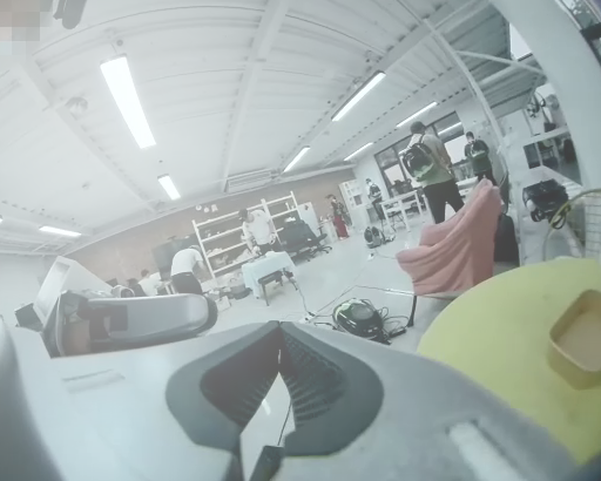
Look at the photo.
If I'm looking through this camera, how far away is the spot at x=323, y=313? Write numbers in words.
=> one hundred eighty-five centimetres
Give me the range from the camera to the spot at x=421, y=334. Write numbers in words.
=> one hundred seven centimetres
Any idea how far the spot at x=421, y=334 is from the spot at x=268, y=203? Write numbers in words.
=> four hundred fifty-eight centimetres
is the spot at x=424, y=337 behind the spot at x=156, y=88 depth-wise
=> no
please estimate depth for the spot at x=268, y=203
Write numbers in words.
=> four hundred ninety-one centimetres
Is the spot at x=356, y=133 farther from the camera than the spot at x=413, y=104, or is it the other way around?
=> the spot at x=356, y=133
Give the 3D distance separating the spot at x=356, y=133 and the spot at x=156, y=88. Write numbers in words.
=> four hundred eighty-four centimetres
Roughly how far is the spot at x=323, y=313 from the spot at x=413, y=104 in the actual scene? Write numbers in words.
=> four hundred ninety-nine centimetres
